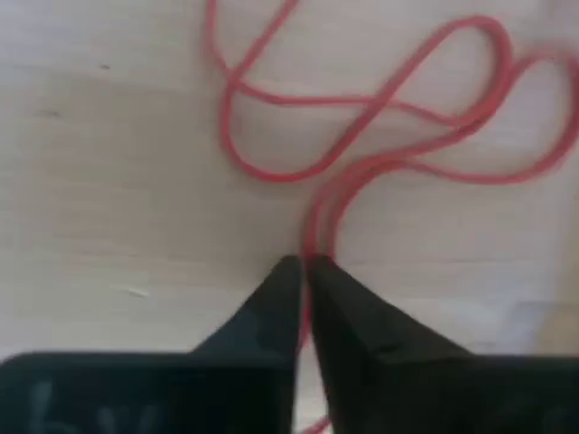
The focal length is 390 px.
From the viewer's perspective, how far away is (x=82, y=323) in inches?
3.22

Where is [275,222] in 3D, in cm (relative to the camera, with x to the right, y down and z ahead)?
(-0.3, 0.1, 8.7)

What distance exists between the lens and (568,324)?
131 millimetres

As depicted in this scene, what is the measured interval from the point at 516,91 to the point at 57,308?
113mm

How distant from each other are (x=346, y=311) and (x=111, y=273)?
1.92 inches

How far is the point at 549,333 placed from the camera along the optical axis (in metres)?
0.130

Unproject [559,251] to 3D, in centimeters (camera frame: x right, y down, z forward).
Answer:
(7.7, 1.0, 11.7)

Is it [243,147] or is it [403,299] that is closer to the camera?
[243,147]

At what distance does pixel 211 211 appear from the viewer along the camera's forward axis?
82 millimetres

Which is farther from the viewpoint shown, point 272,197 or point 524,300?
point 524,300

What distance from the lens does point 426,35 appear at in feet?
0.271

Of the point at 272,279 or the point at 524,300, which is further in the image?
the point at 524,300

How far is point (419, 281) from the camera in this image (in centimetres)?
10.6

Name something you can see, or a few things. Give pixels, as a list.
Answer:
- red rubber band (362, 109)

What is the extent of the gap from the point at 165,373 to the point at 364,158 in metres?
0.067

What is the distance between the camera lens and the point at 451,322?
115 mm

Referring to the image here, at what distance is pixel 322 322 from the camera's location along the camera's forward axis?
89 millimetres
